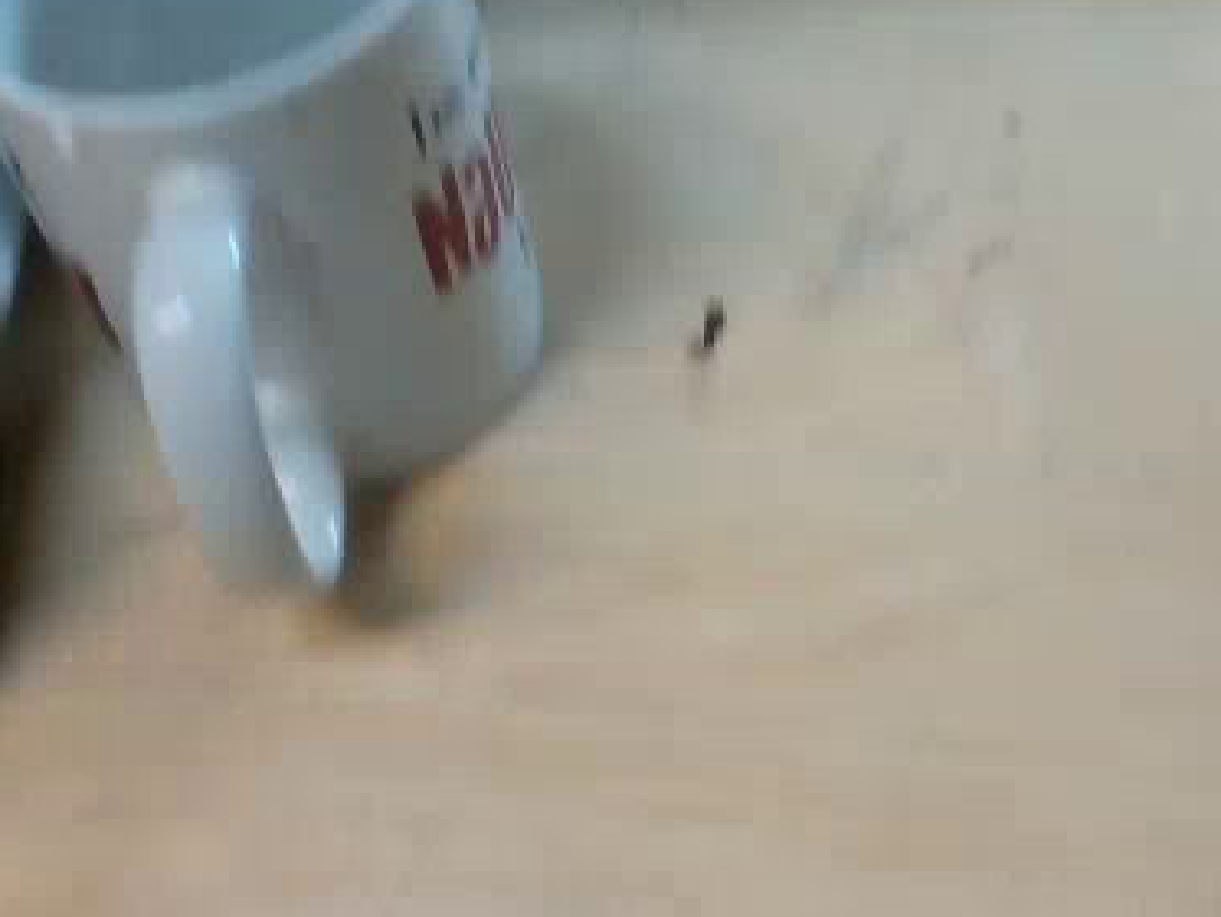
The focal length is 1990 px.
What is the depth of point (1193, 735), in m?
0.32
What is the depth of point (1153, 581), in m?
0.33
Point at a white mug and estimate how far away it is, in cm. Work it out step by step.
Location: (207, 8)
Edge pixels: (79, 268), (486, 58)
Apparent size = sqrt((486 - 79)**2 + (268 - 58)**2) = 458 px
Actual size ~ 7.4 cm
Depth = focal length * actual size / apparent size = 1990 * 7.4 / 458 = 32.2 cm
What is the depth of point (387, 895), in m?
0.32
